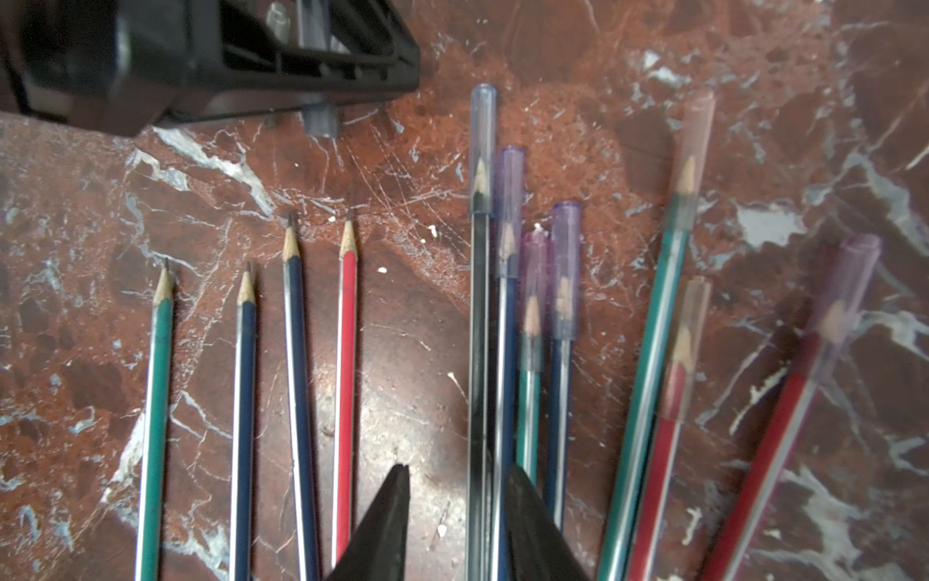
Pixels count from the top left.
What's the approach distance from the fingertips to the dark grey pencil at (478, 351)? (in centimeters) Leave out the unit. 3.7
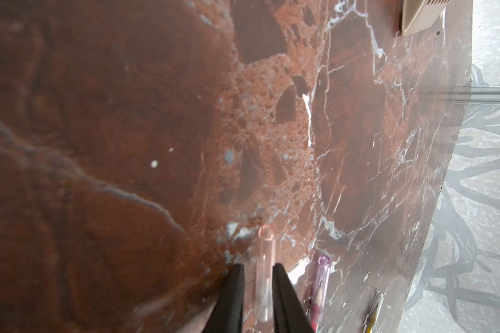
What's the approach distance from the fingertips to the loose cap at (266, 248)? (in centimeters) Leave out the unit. 1.0
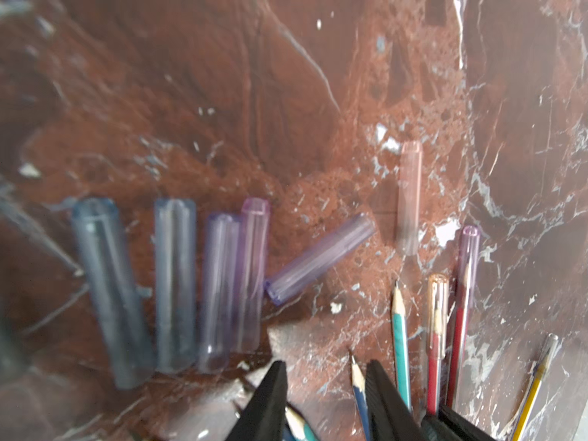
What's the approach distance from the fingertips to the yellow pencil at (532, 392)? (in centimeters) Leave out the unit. 10.4
